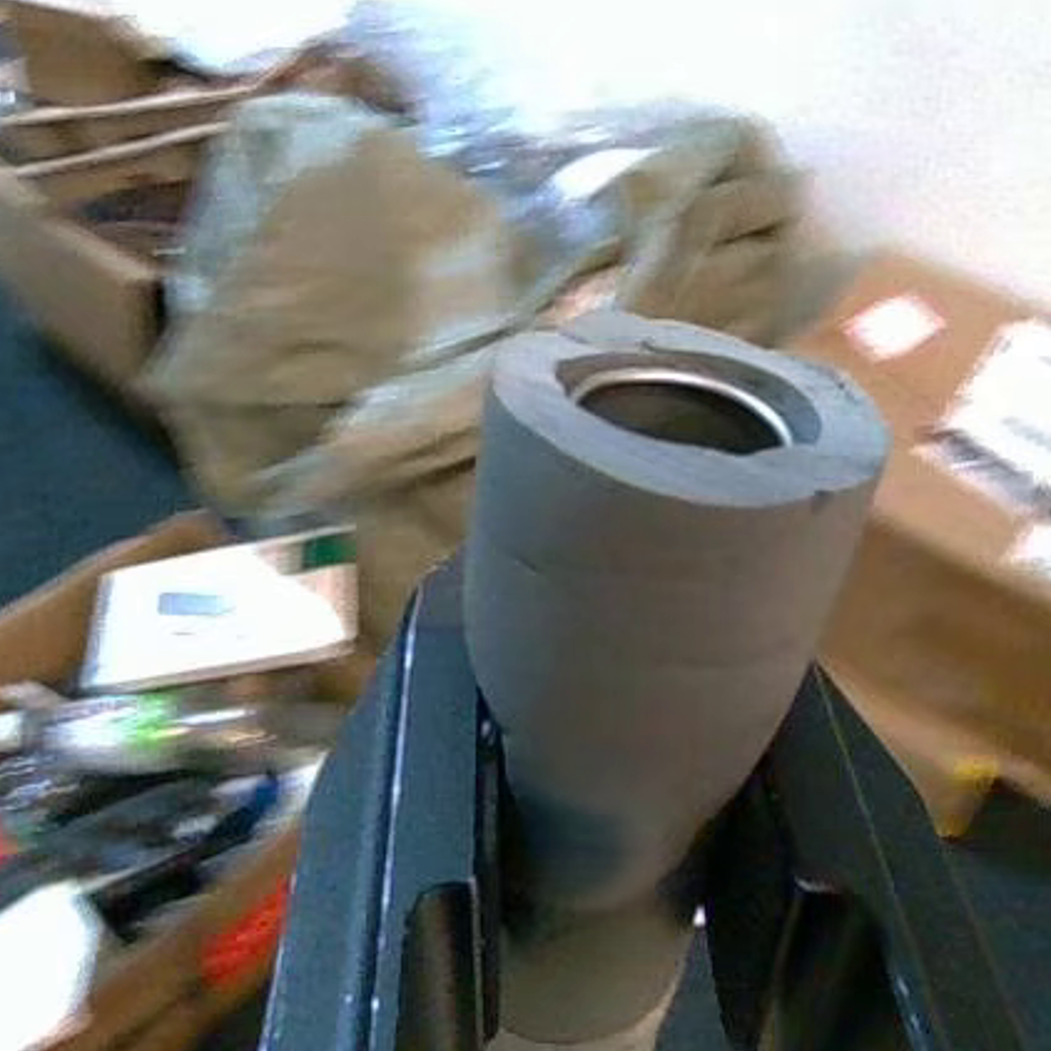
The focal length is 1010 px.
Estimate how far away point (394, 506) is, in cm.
74.6
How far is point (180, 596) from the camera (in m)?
0.773
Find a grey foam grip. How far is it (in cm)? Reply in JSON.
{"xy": [658, 549], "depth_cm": 5.8}
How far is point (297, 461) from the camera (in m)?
0.690
